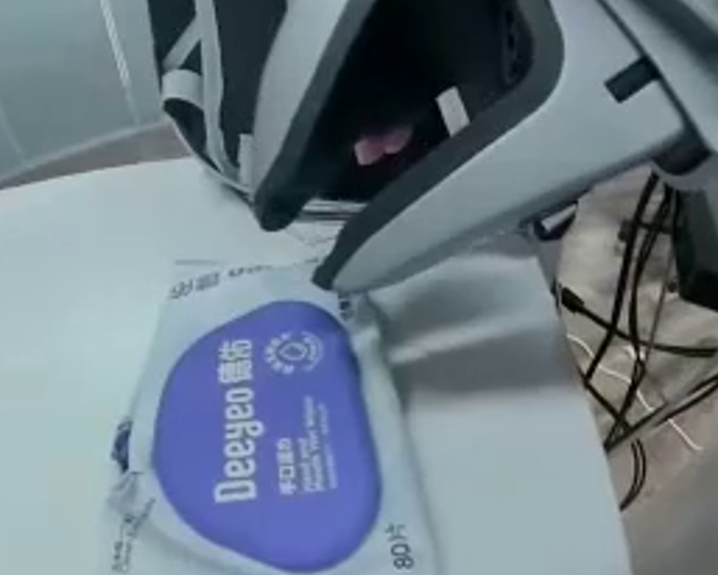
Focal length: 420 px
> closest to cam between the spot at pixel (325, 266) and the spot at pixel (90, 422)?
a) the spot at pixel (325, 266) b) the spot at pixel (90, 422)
a)
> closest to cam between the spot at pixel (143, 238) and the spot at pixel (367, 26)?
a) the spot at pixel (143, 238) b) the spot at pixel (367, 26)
b)
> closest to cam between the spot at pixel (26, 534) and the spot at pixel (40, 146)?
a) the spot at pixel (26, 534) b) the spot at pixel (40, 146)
a)
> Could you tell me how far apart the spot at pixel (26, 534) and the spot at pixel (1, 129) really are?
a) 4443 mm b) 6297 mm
a)
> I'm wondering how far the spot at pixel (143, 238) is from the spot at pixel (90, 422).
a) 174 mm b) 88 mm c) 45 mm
a)
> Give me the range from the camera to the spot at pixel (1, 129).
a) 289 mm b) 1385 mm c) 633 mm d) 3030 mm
d)
